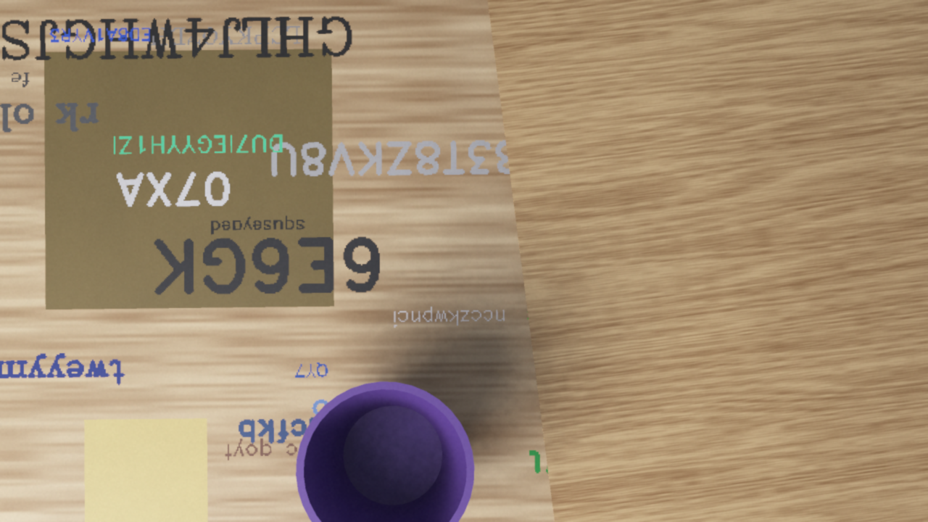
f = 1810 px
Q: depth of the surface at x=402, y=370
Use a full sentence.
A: In this image, the depth of the surface at x=402, y=370 is roughly 78.1 cm.
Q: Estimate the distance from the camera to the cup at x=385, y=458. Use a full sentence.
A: From the look of it, the cup at x=385, y=458 is 77.6 cm from the camera.
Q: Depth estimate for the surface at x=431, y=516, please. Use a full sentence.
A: The camera sees the surface at x=431, y=516 at a depth of 73.1 cm.
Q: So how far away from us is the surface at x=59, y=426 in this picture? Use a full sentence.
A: The surface at x=59, y=426 has a depth from the camera of 78.0 cm.
